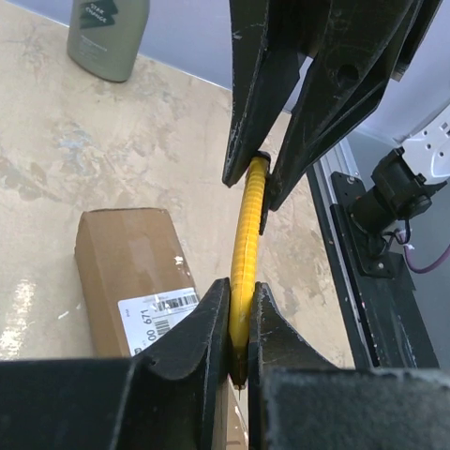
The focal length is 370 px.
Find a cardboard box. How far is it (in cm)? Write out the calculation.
Position in the image: (130, 260)
Opposite edges: (83, 289), (187, 266)
Size in pixels = √((187 − 83)² + (289 − 266)²) = 107 px
True size ≈ 8.9 cm
Depth = focal length × true size / size in pixels = 370 × 8.9 / 107 = 30.8 cm
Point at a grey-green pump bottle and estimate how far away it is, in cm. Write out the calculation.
Position in the image: (105, 27)
Opposite edges: (69, 32), (140, 42)
Size in pixels = √((140 − 69)² + (42 − 32)²) = 72 px
True size ≈ 8.6 cm
Depth = focal length × true size / size in pixels = 370 × 8.6 / 72 = 44.2 cm
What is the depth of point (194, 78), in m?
0.602
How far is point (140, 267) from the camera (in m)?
0.293
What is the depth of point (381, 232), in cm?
57.4
